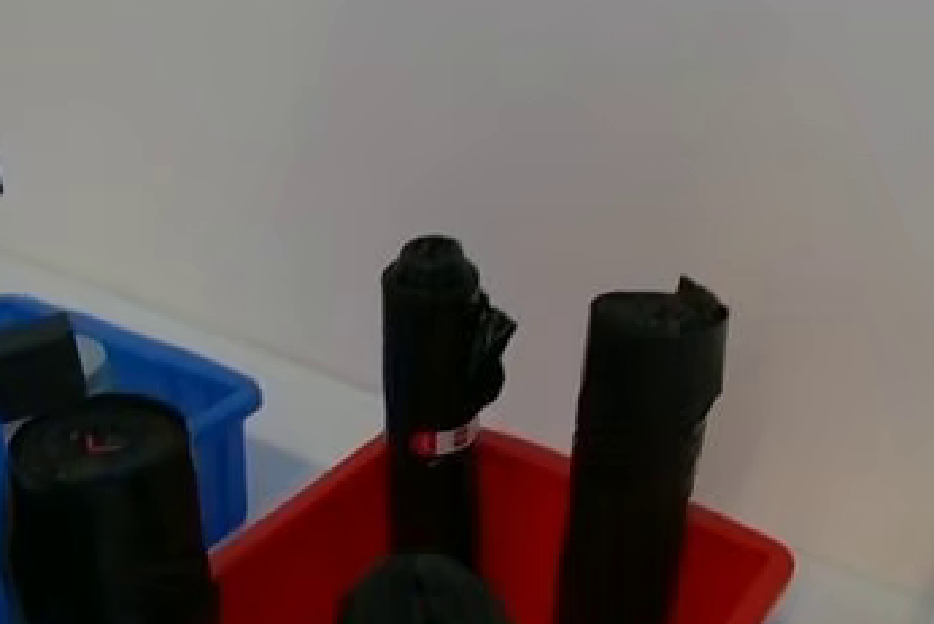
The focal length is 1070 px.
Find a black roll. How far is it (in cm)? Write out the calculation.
Position in the image: (657, 347)
Edge pixels: (574, 478), (689, 493)
Span in pixels = sqrt((689 - 574)**2 + (493 - 478)**2) = 116 px
True span ~ 4.1 cm
Distance = focal length * true span / span in pixels = 1070 * 4.1 / 116 = 37.8 cm
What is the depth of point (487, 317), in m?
0.401
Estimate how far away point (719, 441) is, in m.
0.517
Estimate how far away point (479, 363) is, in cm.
40.2
